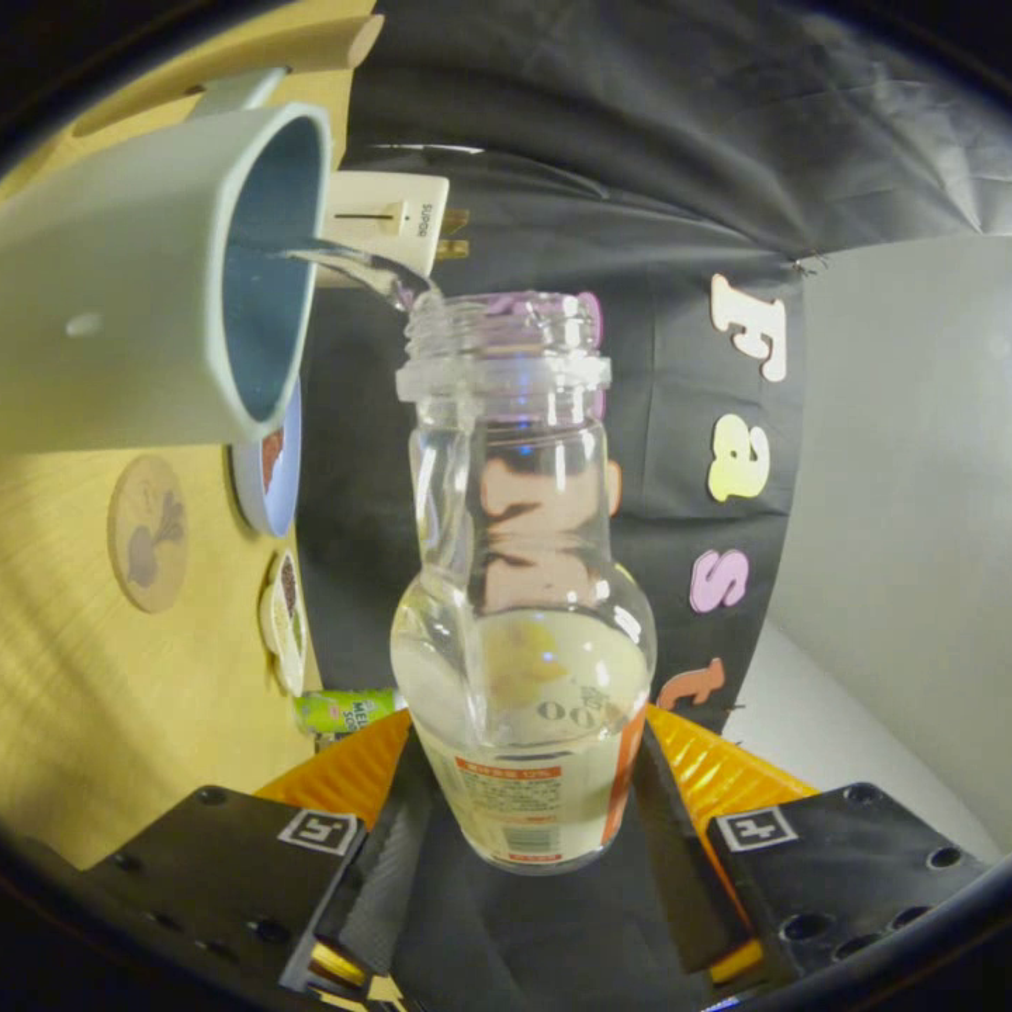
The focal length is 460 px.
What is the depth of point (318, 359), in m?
0.67
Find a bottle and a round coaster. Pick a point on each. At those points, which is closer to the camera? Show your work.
Bottle: pixel (523, 644), depth ≈ 8.6 cm
Round coaster: pixel (148, 529), depth ≈ 14.6 cm
Compare the depths: 8.6 < 14.6
Answer: bottle
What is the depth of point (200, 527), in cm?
22.1
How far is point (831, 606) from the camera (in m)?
1.34
